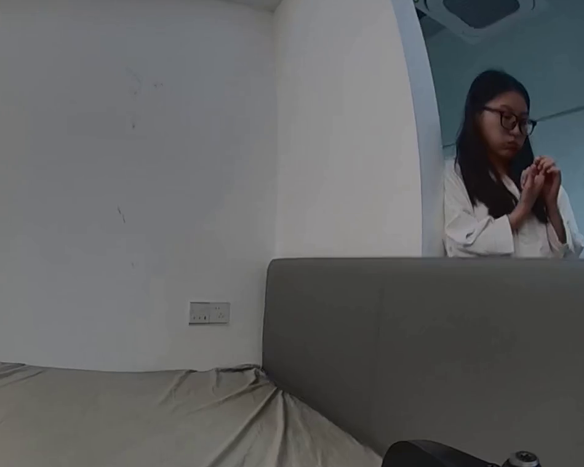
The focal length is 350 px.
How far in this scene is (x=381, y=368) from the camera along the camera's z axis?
83.5 cm

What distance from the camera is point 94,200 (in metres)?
1.23

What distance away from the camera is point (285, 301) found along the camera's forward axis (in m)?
1.34

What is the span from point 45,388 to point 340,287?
102.2cm

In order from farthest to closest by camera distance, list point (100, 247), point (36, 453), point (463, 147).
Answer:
point (100, 247) > point (463, 147) > point (36, 453)

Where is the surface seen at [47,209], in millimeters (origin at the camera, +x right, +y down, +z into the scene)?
(-940, -119, 1128)

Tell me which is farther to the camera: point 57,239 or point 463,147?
point 57,239

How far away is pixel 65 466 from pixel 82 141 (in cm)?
120.5

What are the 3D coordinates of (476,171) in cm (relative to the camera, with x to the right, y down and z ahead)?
(50.5, -17.2, 87.8)

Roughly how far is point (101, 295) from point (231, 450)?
83.0 cm

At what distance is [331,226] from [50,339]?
3.820 feet

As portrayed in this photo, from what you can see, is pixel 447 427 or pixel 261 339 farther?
pixel 261 339

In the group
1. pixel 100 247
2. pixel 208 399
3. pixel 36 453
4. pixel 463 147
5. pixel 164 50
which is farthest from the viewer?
pixel 164 50

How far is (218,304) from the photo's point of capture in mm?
1444

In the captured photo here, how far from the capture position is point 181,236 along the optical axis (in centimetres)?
139.0

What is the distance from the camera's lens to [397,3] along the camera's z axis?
97.1 cm

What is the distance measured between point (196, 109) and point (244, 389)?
46.97 inches

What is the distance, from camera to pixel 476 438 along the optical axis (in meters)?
0.56

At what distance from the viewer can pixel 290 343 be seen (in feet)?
4.13

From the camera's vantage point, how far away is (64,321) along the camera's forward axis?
1.12 metres

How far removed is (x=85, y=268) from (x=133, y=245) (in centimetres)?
21.5

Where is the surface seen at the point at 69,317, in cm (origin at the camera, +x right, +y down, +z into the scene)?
(-85.5, 32.2, 113.7)

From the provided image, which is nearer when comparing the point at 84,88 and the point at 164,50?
the point at 84,88
